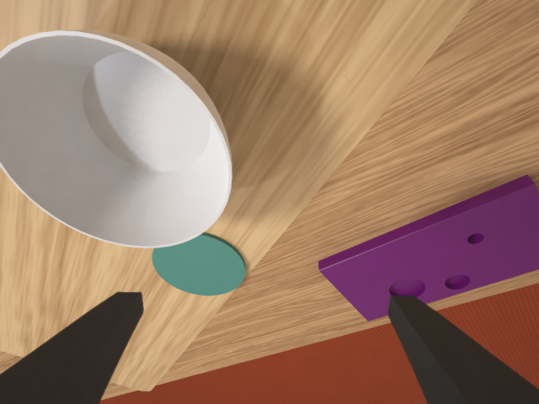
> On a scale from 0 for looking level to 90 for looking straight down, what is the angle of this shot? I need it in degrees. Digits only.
51
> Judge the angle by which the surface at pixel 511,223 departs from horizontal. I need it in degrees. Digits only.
0
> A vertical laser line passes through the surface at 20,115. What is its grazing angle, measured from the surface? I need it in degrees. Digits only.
19
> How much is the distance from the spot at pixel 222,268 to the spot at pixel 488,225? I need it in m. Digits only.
0.222
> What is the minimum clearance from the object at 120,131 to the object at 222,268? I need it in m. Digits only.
0.055
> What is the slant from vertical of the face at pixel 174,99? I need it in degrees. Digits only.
90
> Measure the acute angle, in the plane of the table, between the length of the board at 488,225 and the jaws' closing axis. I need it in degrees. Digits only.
38
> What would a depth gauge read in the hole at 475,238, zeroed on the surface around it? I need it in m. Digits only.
0.007
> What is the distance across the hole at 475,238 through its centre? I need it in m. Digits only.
0.012
